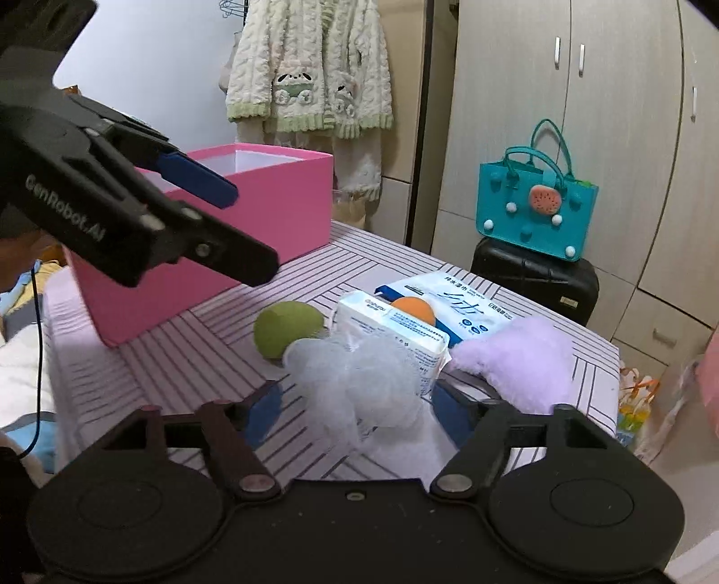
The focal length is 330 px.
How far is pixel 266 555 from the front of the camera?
0.039 metres

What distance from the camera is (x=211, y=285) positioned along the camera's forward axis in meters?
0.291

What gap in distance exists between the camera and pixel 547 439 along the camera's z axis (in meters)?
0.067

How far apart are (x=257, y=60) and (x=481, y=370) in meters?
0.979

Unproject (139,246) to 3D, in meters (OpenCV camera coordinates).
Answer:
(-0.056, -0.017, 0.072)

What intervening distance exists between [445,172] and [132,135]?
1007 mm

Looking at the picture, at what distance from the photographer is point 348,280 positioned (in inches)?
13.29

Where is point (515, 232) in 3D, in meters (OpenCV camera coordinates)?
(0.411, -0.202, 0.769)

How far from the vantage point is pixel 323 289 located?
12.56 inches

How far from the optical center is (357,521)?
0.159 ft

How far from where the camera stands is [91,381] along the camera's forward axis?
7.51 inches

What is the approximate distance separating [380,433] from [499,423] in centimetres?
11.9

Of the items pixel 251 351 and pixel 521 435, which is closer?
pixel 521 435

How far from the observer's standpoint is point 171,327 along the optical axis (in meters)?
0.254

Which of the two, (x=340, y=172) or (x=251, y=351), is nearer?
(x=251, y=351)

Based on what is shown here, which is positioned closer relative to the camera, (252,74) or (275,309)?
(275,309)

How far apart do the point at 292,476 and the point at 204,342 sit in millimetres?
133

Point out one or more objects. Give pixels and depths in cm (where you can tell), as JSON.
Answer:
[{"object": "green ball", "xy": [288, 328], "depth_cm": 21.8}, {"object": "pink box", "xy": [252, 216], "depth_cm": 29.4}, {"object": "mesh puff", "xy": [360, 382]}]
